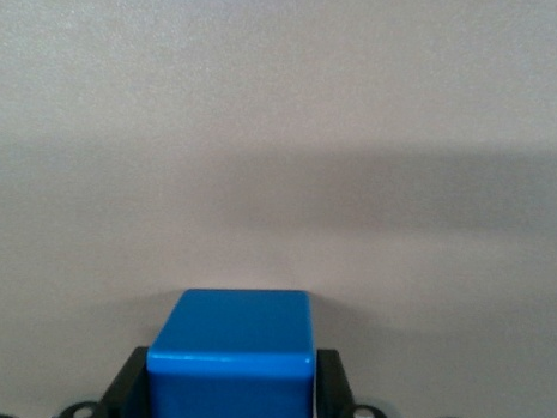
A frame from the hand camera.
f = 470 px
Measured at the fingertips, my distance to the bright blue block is 0.028 m.
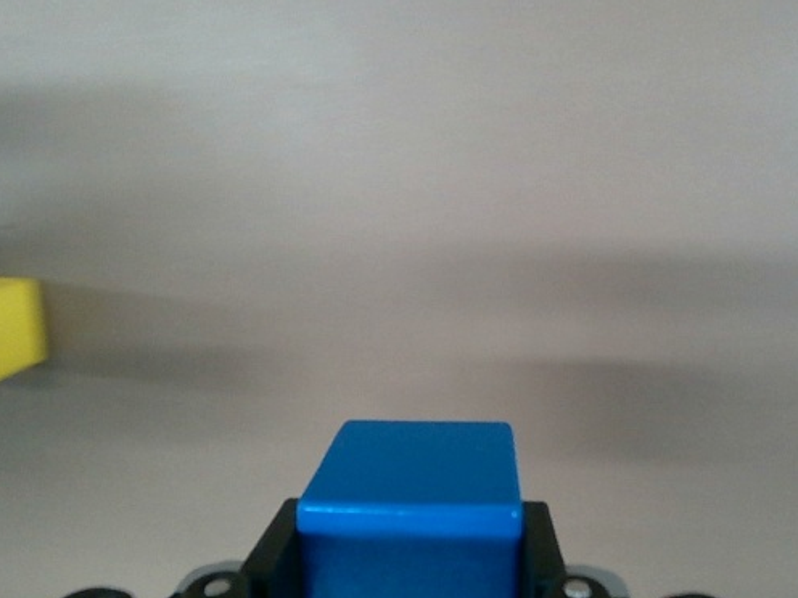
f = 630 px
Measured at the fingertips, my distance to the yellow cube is 0.294 m.
